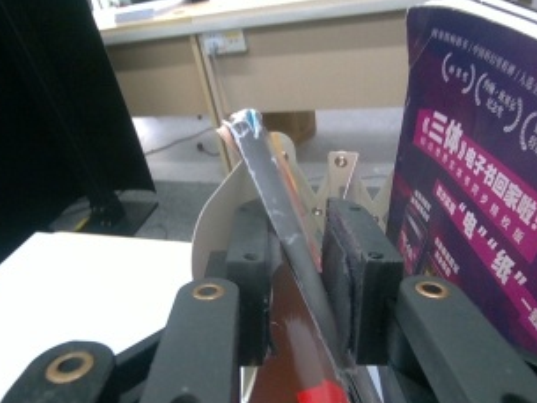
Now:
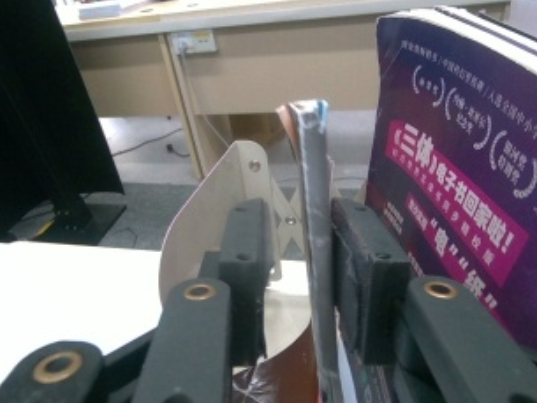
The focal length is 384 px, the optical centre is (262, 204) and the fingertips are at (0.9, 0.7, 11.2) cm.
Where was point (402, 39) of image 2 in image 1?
[432, 28]
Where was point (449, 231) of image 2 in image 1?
[478, 213]
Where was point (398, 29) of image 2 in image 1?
[428, 18]
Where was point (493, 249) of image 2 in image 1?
[523, 227]
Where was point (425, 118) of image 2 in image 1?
[454, 105]
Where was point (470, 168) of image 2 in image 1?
[500, 150]
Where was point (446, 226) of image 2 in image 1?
[474, 209]
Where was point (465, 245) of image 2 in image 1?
[494, 226]
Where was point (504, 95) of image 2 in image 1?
[536, 77]
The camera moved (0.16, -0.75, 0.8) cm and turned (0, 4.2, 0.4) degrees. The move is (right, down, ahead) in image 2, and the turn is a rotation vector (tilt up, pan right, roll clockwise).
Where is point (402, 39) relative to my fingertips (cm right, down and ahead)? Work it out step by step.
In image 1: (432, 28)
Lens distortion: small
Without the rotation = (432, 28) rotated by (0, -4.2, -0.4) degrees = (398, 32)
Parallax in y = 32 - 39 = -7 px, too small to triangulate
Depth ~ 19.5 cm
Right of the camera ~ 7.2 cm
Down from the camera ~ -8.5 cm
Offset = (right, down, depth) - fingertips = (7.2, -8.5, 19.5) - (0.9, 0.7, 11.2) = (6.3, -9.2, 8.3) cm
Between the fingers? no
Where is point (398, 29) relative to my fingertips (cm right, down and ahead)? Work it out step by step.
In image 1: (428, 18)
Lens distortion: small
Without the rotation = (428, 18) rotated by (0, -4.2, -0.4) degrees = (394, 22)
Parallax in y = 22 - 29 = -7 px, too small to triangulate
Depth ~ 19.5 cm
Right of the camera = (x - centre x) * depth / focal length = (398 - 262) * 19.5 / 384 = 6.9 cm
Down from the camera = (y - centre y) * depth / focal length = (29 - 204) * 19.5 / 384 = -8.9 cm
Offset = (right, down, depth) - fingertips = (6.9, -8.9, 19.5) - (0.9, 0.7, 11.2) = (6.0, -9.6, 8.3) cm
Between the fingers? no
